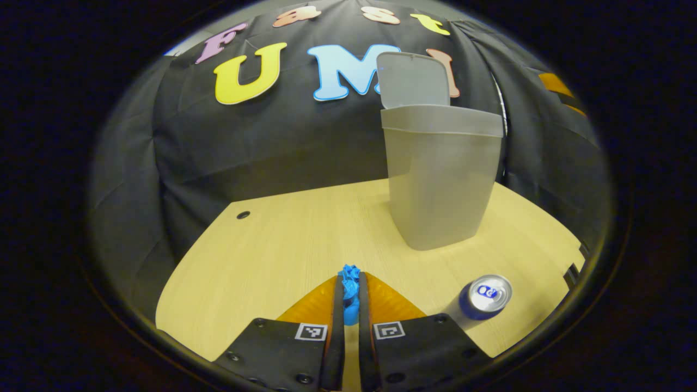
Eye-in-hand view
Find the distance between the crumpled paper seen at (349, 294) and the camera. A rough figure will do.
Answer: 11 centimeters
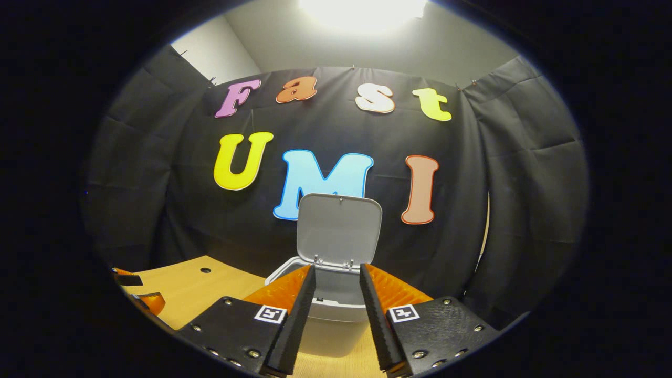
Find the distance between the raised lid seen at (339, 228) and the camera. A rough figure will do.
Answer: 36 centimeters
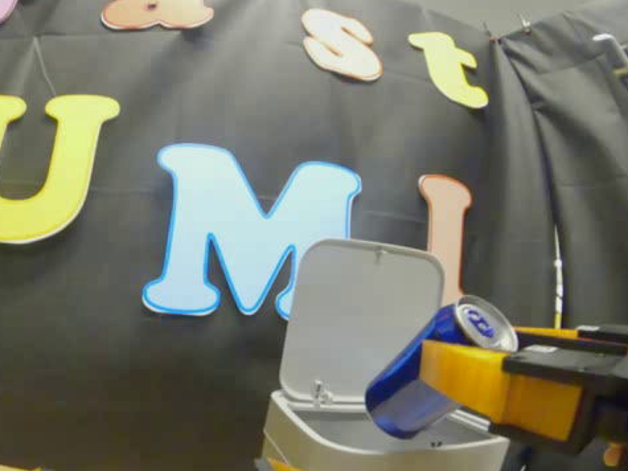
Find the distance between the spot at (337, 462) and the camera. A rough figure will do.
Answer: 29 centimeters
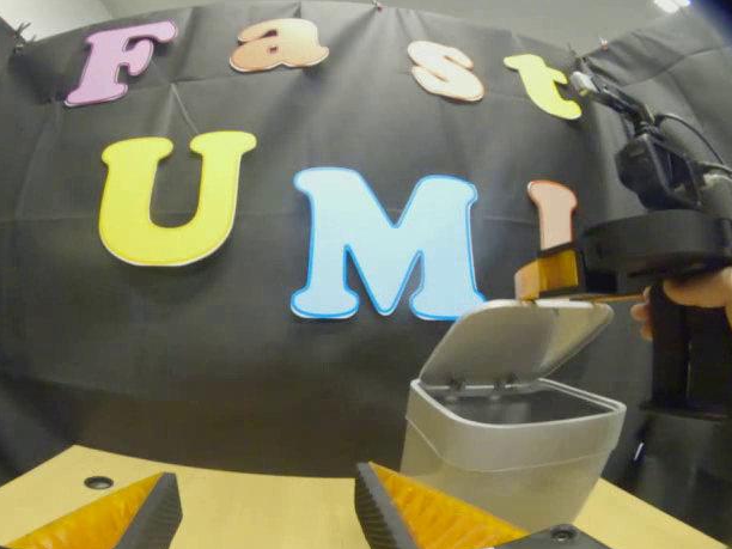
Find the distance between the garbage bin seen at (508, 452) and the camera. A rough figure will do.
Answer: 29 centimeters
